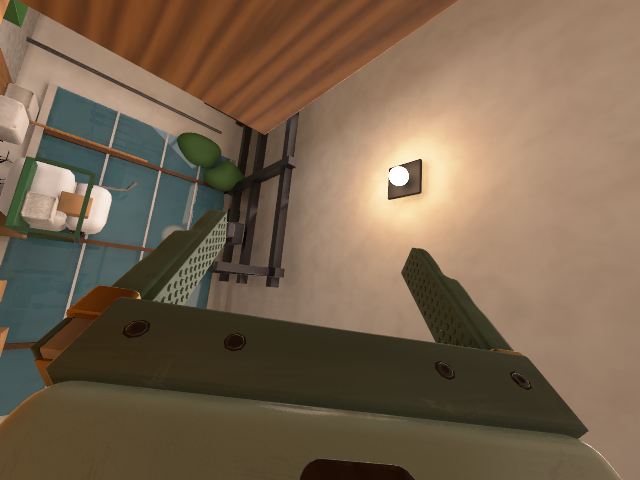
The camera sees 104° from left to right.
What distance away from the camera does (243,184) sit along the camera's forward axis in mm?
4532

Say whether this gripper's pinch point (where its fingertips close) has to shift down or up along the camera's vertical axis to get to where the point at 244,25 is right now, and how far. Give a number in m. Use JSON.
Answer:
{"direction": "up", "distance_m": 0.415}

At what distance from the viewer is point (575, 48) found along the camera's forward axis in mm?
1808

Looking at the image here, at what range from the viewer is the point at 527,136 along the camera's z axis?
1.916 m

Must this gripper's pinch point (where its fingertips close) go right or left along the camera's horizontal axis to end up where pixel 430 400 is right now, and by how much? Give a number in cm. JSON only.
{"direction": "right", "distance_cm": 2.4}

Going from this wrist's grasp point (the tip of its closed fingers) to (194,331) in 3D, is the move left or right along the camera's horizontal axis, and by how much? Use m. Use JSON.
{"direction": "left", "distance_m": 0.028}

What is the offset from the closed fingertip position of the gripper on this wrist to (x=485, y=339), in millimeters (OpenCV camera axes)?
(61, 34, -60)

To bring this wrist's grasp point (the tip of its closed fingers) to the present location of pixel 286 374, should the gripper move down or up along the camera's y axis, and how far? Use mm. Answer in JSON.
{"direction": "down", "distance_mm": 25}

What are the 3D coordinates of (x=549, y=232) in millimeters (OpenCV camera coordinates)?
(1567, -51, 1720)

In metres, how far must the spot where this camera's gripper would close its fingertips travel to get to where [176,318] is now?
0.101

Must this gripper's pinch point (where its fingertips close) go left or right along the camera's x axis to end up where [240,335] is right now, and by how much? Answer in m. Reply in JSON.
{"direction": "left", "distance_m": 0.018}

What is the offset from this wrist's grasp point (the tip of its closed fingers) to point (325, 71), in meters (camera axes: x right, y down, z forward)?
(0.013, -0.384, 0.418)

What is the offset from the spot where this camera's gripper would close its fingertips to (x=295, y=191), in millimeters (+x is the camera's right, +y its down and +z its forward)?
(-390, -775, 3858)

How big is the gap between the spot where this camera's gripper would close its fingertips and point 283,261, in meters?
3.788

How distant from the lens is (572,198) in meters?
1.670

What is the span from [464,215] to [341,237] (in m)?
1.376

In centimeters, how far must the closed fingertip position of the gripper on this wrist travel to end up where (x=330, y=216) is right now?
318.3

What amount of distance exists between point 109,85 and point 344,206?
424.1 centimetres

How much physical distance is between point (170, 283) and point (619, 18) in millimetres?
2979

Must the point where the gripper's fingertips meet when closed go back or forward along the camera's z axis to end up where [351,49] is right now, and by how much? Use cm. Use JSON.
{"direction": "forward", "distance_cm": 36.0}
